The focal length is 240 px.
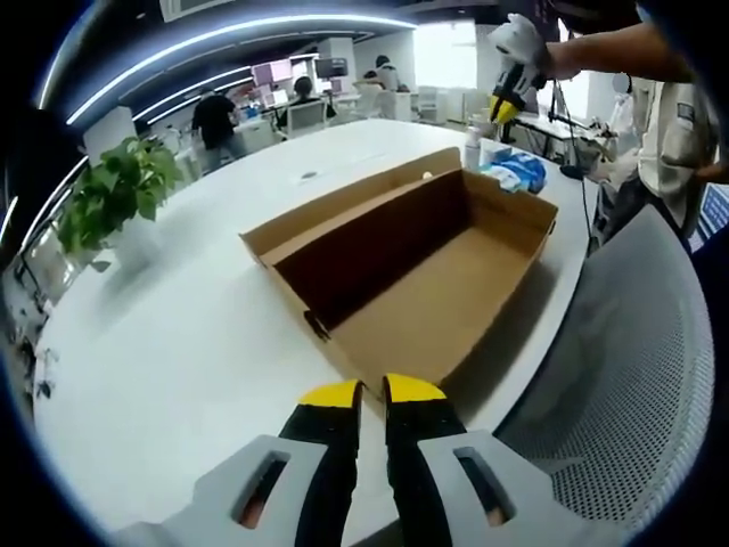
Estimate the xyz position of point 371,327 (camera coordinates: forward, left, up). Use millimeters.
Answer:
(243, 2, -58)

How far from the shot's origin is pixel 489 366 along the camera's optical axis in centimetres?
19.9

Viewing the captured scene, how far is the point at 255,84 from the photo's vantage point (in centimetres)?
217.7

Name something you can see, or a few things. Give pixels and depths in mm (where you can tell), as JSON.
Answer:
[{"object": "potted plant", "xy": [114, 188]}, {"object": "brown cardboard shoe box", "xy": [427, 268], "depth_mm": 297}, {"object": "white table", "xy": [171, 342]}, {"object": "mesh chair", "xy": [627, 376]}, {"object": "pack", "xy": [518, 169], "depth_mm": 428}]

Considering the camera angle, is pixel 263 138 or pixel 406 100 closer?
pixel 263 138

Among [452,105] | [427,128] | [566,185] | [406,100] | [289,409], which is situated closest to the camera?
[289,409]

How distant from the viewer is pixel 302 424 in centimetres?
7.1

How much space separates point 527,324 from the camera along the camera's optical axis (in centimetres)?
22.4

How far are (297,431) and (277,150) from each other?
1015mm

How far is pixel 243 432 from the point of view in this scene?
0.165 metres

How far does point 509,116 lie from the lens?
0.913ft

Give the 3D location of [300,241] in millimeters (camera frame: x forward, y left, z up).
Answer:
(344, 109, 45)

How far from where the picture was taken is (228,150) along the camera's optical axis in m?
2.153

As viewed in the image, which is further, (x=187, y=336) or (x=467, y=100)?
(x=467, y=100)

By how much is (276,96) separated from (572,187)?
3564 mm

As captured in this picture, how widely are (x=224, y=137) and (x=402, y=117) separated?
2.948 meters

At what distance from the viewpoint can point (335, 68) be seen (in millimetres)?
2683

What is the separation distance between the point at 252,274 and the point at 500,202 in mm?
369
